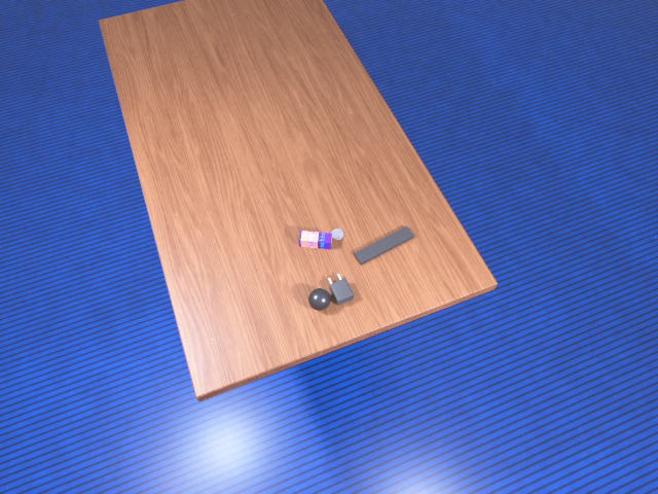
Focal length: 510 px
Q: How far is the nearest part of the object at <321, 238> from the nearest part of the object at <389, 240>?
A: 4.6 cm.
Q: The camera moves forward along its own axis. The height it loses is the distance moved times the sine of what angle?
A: 60°.
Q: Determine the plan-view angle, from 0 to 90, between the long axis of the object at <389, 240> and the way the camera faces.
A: 60°.
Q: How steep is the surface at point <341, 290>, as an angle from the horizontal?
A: 0°.
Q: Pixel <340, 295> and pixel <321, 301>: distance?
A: 4.1 cm.
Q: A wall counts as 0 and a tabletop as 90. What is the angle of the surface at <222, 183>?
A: 90°.
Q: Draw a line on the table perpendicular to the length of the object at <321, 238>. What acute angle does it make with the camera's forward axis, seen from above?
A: 6°.
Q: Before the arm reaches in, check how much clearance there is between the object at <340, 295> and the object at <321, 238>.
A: 6.0 cm.
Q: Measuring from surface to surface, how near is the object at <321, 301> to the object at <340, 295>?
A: 0.8 cm.
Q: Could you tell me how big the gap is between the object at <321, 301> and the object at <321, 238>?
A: 9.5 cm.
